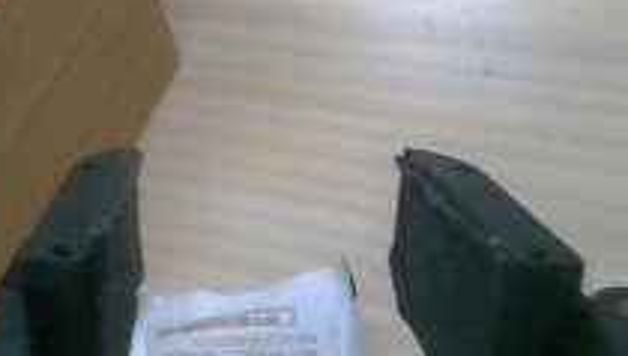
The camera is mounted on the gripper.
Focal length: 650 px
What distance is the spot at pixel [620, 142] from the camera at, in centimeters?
Roughly 18.5 centimeters

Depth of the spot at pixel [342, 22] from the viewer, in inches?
Roughly 8.7 inches

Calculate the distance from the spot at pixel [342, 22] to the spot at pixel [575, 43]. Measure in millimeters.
Roughly 71 millimeters

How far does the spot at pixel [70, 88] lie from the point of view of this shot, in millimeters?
Roughly 159 millimeters

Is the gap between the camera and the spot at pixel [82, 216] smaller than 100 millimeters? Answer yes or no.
Yes

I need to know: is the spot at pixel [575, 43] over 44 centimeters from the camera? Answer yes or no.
No

